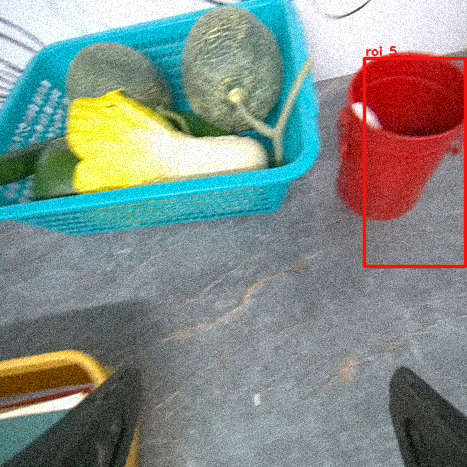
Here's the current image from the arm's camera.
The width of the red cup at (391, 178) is 3.6 inches.
